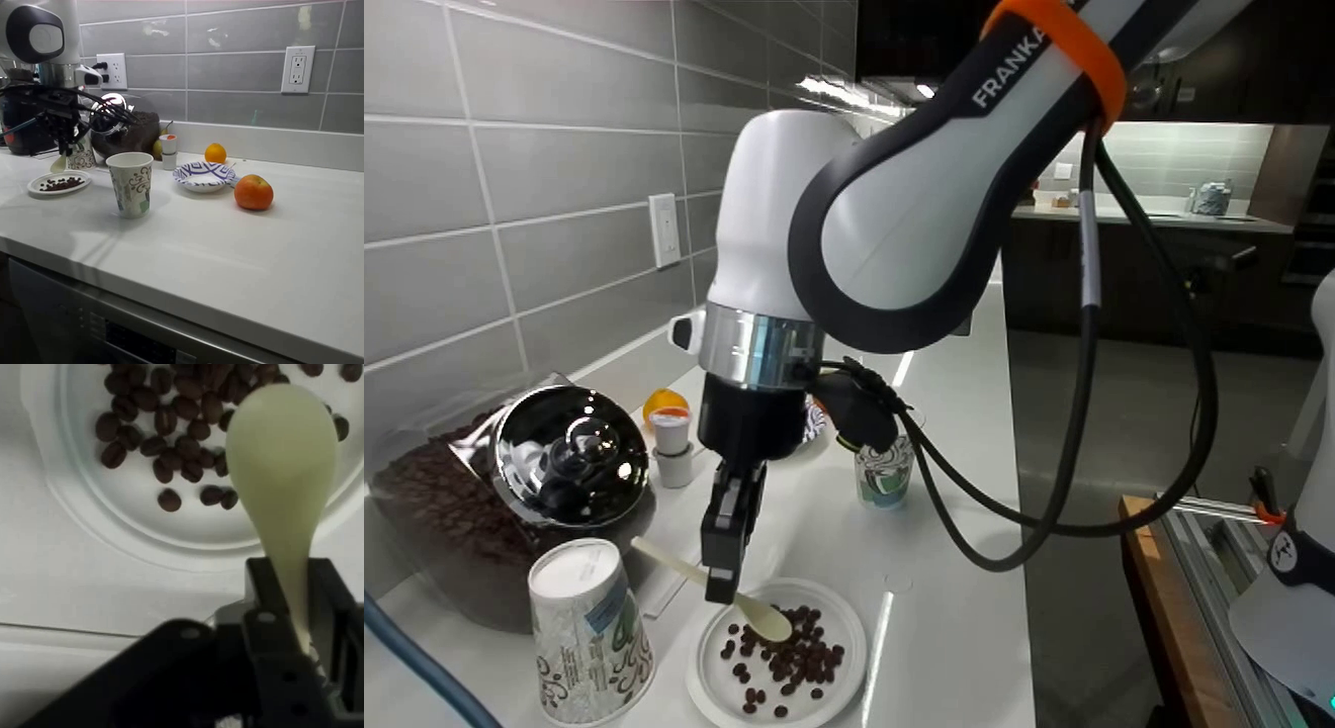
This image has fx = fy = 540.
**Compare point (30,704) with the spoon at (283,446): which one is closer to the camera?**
The spoon at (283,446).

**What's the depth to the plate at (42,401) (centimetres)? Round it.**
19 cm.

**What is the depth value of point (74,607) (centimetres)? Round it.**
24 cm.

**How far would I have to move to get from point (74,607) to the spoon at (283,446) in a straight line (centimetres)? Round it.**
12 cm.

